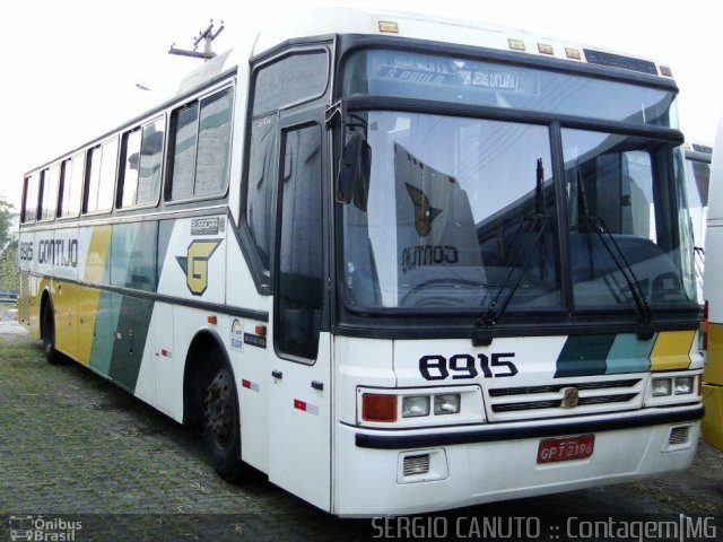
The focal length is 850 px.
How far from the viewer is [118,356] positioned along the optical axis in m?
9.16

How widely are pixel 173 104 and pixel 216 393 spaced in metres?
2.89

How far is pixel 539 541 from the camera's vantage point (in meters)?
5.50

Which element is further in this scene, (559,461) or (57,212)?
(57,212)

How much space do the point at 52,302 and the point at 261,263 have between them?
26.4 feet

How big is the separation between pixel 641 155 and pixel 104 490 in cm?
450

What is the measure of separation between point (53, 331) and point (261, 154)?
26.6ft

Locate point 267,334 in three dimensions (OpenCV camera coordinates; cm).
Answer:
(-62, 42, 560)

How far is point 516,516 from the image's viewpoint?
5973mm

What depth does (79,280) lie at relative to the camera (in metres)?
11.0

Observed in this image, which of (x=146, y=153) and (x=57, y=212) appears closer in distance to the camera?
(x=146, y=153)

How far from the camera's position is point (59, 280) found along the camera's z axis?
40.2 ft

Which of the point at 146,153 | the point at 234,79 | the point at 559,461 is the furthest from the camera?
the point at 146,153

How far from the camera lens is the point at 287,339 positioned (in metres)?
5.33

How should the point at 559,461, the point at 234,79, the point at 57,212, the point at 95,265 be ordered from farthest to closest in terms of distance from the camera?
1. the point at 57,212
2. the point at 95,265
3. the point at 234,79
4. the point at 559,461

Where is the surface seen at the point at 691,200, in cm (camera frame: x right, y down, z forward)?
(450, -96, 1162)

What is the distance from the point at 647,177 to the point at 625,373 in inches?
51.3

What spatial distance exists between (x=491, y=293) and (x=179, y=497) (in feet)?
9.55

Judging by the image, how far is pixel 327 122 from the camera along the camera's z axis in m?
4.86

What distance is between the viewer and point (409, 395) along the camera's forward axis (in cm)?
455

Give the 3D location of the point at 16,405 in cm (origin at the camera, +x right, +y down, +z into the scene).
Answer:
(-392, 153, 970)

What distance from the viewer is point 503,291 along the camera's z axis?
16.0 feet

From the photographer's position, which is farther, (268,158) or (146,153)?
(146,153)
